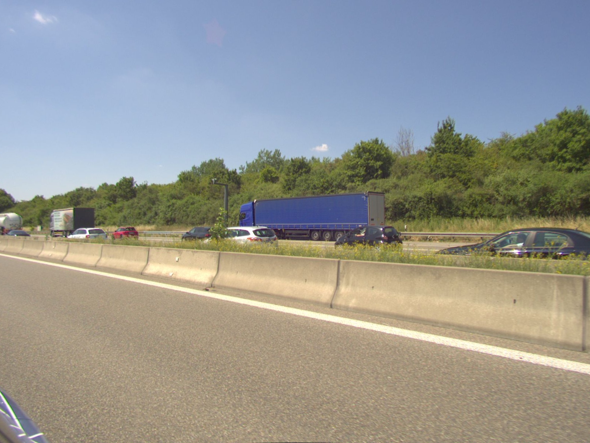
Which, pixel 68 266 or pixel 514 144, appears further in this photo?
pixel 514 144

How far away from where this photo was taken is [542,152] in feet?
114

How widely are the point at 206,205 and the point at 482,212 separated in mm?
45318

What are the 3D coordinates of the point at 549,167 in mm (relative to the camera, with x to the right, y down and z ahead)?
(23584, -4907, 33841)

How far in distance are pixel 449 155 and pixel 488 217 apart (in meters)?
8.41

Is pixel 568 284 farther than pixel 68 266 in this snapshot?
No

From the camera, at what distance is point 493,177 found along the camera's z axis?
3418 cm

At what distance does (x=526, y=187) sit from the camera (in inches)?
1248

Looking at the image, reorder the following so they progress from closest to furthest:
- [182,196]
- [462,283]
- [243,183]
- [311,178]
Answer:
[462,283], [311,178], [243,183], [182,196]

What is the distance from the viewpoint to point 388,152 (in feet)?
163

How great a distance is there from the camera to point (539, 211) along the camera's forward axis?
31.0m

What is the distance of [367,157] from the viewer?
46.7 meters

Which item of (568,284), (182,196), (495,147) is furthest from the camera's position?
(182,196)

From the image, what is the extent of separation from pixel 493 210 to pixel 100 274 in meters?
32.7

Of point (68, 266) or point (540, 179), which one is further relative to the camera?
point (540, 179)

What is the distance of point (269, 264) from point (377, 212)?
23.5 m

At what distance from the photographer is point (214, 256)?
8.92m

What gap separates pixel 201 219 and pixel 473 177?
4125cm

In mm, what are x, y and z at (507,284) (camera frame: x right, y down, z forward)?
(2759, 797, 4763)

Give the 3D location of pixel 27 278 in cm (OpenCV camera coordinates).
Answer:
(-785, 164, 1086)

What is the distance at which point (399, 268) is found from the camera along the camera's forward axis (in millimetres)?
5794

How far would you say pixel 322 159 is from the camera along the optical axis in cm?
6667

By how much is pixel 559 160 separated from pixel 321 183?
86.4ft
